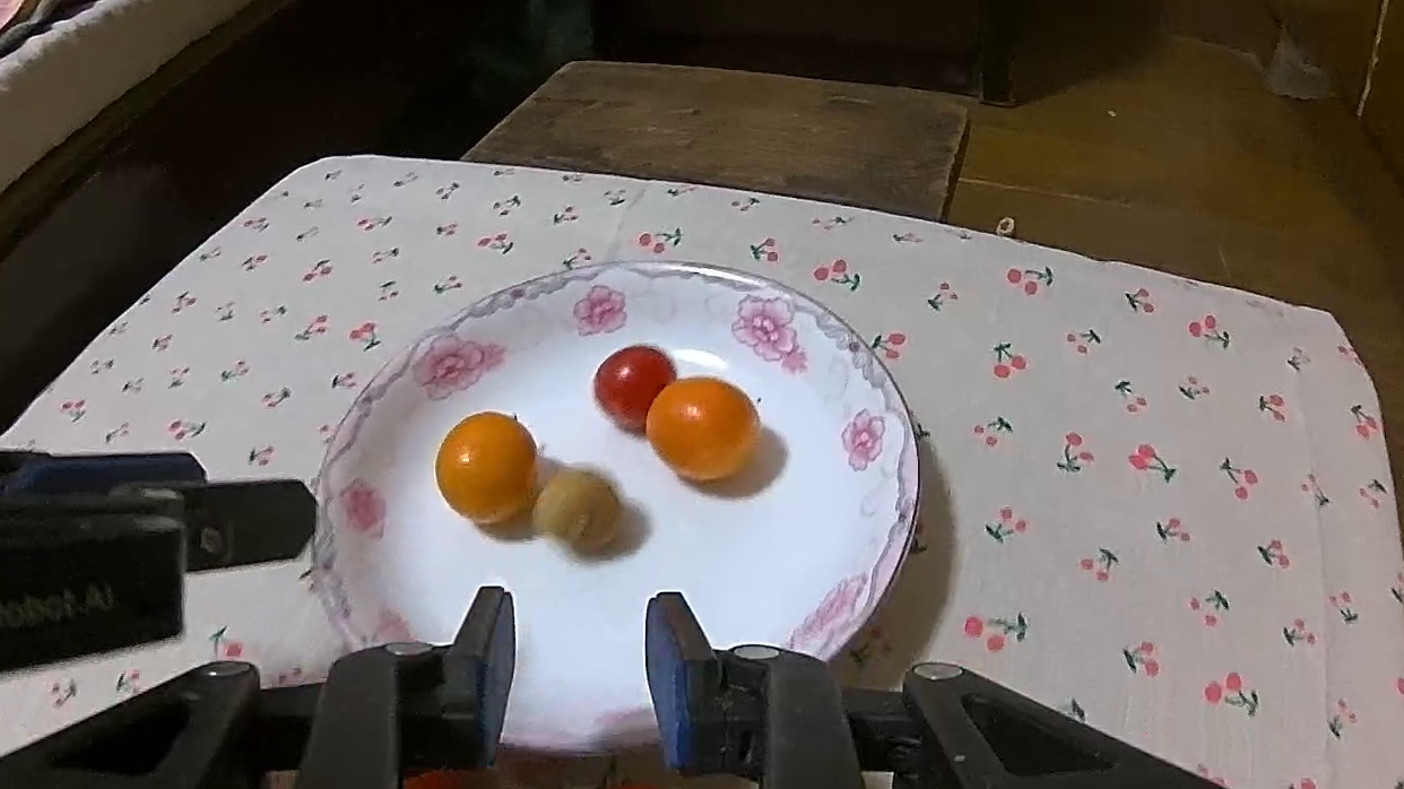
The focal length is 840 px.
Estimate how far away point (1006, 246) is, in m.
0.32
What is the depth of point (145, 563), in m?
0.12
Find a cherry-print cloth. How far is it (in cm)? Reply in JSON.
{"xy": [1133, 467], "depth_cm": 24.6}
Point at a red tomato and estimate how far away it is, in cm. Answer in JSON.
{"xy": [633, 384], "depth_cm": 28.2}
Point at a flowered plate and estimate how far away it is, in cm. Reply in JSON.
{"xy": [878, 408], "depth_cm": 25.0}
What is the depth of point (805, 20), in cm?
94.4
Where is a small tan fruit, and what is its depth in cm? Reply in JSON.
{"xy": [575, 504], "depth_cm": 25.5}
